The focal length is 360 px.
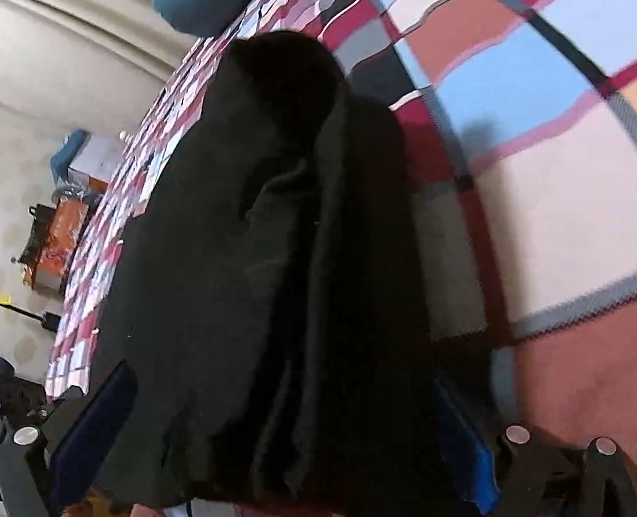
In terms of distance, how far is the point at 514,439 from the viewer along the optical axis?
2.70 inches

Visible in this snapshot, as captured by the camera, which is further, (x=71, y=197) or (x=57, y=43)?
(x=71, y=197)

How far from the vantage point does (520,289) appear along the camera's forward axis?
0.322 ft

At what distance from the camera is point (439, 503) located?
0.09 metres

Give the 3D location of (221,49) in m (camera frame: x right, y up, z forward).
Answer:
(-0.200, 0.464, 0.668)

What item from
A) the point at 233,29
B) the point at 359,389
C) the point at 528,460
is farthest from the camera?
the point at 233,29

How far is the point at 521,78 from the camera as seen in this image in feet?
0.38

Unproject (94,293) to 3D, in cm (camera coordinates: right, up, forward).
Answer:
(-48.0, -7.6, 65.9)

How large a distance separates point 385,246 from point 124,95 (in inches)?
82.21

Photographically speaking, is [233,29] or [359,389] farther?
[233,29]

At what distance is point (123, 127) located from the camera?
1877mm

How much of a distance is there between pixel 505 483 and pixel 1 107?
2848mm

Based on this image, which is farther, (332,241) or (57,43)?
(57,43)

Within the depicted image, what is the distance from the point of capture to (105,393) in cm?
8.3

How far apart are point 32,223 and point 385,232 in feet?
8.74

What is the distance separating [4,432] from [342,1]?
548 millimetres

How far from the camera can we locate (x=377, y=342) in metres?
0.10

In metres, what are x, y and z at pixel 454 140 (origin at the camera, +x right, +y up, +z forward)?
(0.059, 0.049, 0.139)

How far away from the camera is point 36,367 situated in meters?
1.66

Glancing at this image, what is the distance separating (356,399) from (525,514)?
60 mm

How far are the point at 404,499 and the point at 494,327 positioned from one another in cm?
6.3

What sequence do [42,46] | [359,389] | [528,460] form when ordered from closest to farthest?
[528,460] → [359,389] → [42,46]

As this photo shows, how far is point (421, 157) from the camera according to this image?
0.15 metres
